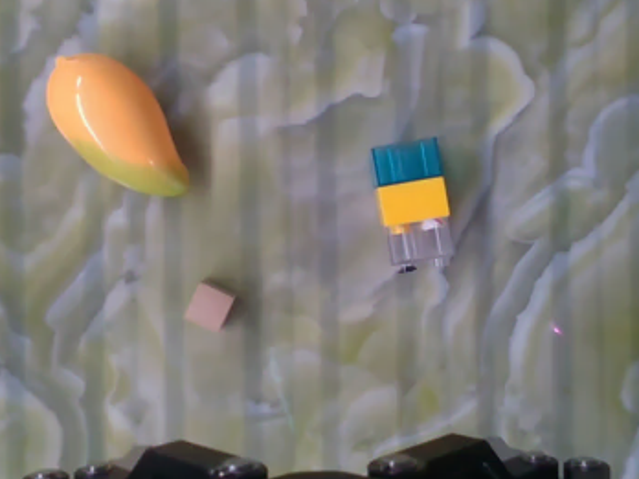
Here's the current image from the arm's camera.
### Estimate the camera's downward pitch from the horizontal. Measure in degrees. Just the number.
88

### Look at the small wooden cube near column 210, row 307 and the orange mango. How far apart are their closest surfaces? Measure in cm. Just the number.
4.4

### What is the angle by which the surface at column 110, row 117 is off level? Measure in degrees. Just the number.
5

